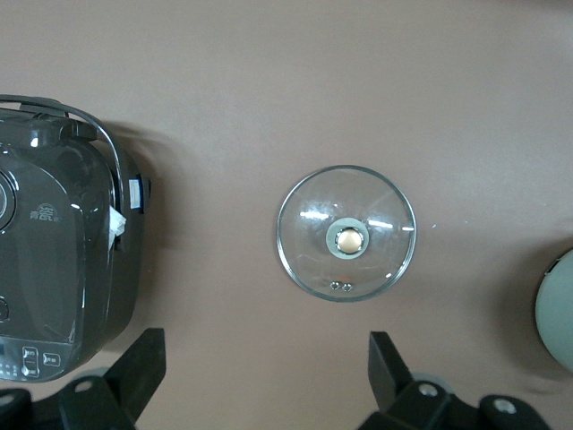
[INFO] distance camera to pixel (469, 308): 613 millimetres
[INFO] distance pixel (238, 158) to pixel (417, 150): 308 millimetres
[INFO] Distance (pixel (153, 157), pixel (79, 182)): 177 millimetres
[INFO] depth to pixel (333, 251): 563 millimetres
